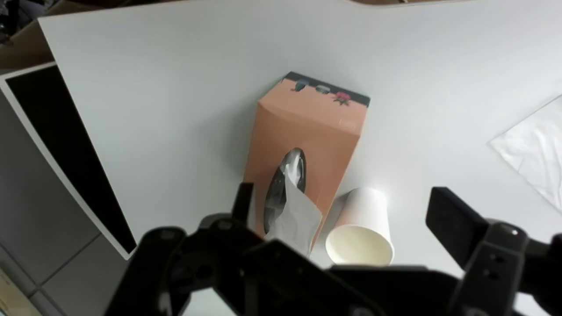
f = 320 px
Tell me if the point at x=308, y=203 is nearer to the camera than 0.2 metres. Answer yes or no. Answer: No.
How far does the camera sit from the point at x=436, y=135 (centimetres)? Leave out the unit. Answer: 43.1
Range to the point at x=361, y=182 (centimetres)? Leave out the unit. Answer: 50.2
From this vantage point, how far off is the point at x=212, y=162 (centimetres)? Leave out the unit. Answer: 57.9
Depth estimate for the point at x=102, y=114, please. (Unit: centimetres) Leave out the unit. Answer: 60.1
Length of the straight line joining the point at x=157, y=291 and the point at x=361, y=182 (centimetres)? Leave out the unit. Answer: 44.7
